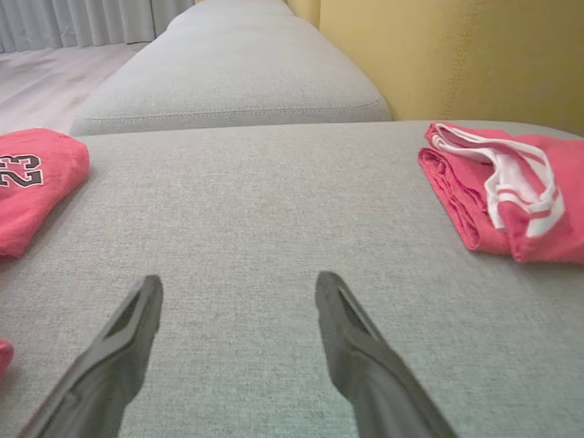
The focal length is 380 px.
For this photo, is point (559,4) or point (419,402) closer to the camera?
point (419,402)
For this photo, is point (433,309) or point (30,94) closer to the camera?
point (433,309)
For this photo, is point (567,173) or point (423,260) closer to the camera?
point (423,260)
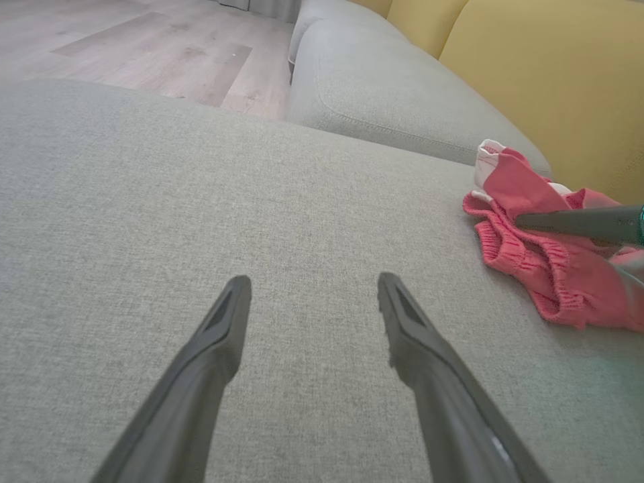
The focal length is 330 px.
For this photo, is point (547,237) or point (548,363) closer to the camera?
point (548,363)
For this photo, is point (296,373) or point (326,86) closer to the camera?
point (296,373)
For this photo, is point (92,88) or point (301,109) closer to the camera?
point (92,88)
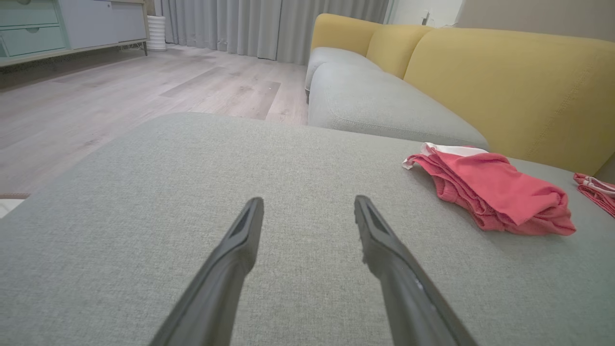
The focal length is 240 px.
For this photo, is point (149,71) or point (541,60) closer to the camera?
point (541,60)
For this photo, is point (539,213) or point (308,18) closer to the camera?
point (539,213)
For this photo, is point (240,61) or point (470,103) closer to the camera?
point (470,103)
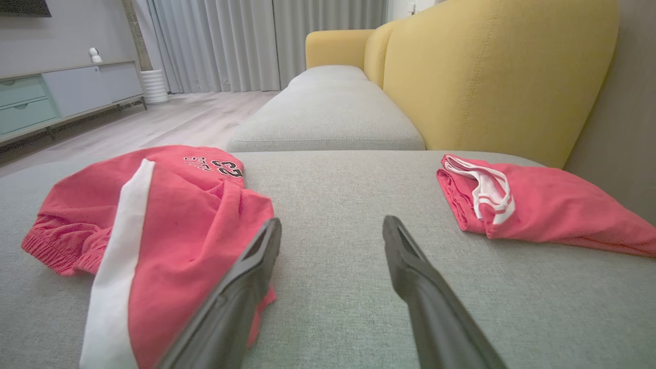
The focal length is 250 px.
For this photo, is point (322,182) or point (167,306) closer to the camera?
point (167,306)
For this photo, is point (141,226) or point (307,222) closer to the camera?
point (141,226)
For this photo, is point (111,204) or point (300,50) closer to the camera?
point (111,204)
